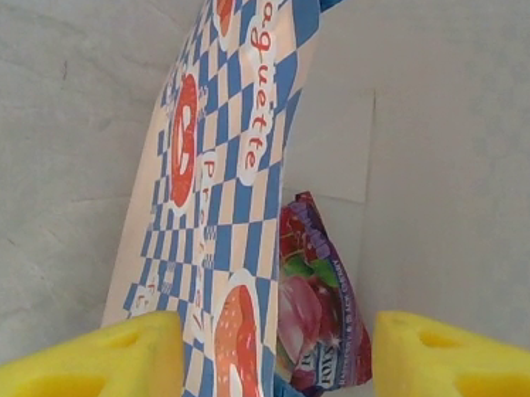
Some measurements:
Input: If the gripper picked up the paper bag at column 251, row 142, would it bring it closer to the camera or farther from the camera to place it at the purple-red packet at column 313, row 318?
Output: farther
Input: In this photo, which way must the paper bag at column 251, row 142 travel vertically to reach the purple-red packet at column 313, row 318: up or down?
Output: down
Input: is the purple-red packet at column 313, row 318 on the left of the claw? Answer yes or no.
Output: no
